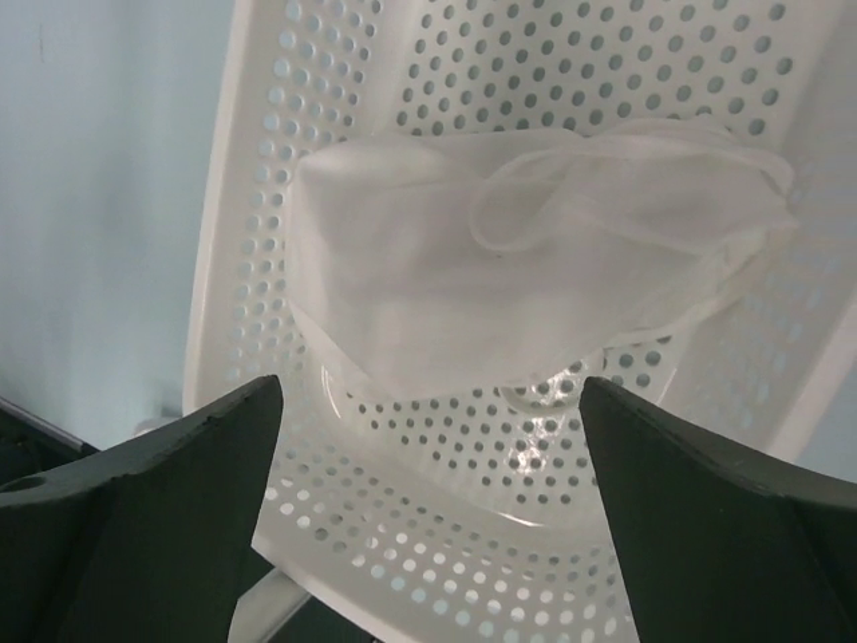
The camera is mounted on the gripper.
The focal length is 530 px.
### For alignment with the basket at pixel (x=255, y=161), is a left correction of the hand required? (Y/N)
Y

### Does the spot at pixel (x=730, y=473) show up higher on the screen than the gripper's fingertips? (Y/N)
N

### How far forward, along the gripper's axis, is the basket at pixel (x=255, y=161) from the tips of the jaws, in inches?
approx. 4.9 inches

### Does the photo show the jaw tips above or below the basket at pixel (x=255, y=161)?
below

